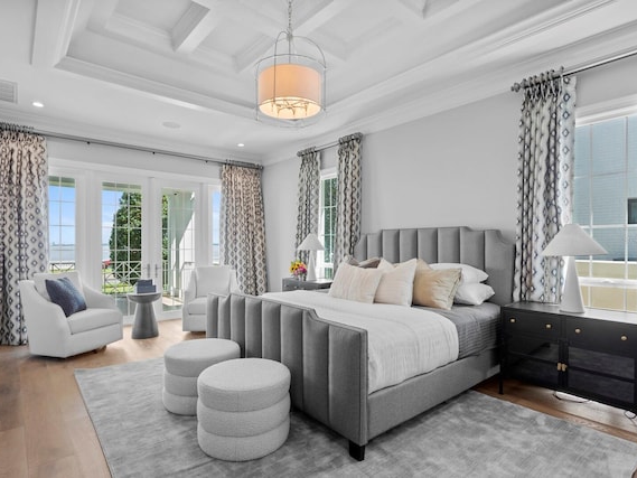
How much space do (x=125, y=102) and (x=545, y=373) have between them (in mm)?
4610

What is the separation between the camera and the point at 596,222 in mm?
3108

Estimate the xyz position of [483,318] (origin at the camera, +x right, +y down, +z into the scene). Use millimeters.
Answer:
(1259, 609, 2971)

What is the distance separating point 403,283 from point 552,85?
201 cm

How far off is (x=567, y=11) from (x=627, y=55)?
0.61 m

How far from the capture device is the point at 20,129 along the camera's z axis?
4365 mm

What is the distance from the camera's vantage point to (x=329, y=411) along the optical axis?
2161 millimetres

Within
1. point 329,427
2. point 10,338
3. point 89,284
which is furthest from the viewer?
point 89,284

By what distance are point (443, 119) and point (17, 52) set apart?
3.88 meters

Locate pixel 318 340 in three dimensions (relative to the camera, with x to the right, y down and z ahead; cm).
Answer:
(0, 59, 222)

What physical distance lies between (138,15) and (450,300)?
3.37 metres

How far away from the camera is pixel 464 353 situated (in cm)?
273

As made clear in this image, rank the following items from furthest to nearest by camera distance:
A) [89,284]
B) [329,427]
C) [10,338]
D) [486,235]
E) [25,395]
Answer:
[89,284], [10,338], [486,235], [25,395], [329,427]

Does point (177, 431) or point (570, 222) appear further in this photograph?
point (570, 222)

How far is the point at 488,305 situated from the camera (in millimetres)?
3348

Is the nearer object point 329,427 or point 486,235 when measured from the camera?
point 329,427

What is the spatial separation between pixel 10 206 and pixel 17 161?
0.52 metres

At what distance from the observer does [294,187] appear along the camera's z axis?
598 centimetres

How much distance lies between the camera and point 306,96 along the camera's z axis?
2.54 m

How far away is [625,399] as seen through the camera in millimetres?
2430

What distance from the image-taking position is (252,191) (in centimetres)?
640

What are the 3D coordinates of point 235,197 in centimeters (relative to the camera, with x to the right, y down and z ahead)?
(-135, -67, 619)

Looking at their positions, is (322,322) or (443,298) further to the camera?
(443,298)
